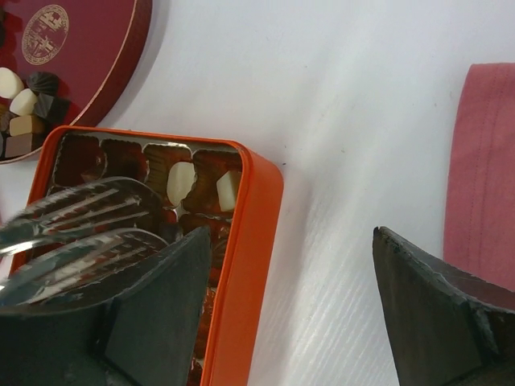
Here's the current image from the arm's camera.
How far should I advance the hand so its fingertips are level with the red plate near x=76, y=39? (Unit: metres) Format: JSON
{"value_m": 0.27}

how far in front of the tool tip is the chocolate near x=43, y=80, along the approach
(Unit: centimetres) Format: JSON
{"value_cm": 23}

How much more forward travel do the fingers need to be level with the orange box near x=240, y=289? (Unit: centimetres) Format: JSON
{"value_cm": 1}

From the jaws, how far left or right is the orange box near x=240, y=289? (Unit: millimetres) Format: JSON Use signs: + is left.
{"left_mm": 32}

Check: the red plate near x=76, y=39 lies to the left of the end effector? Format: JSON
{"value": true}

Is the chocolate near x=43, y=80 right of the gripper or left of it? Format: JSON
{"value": "left"}

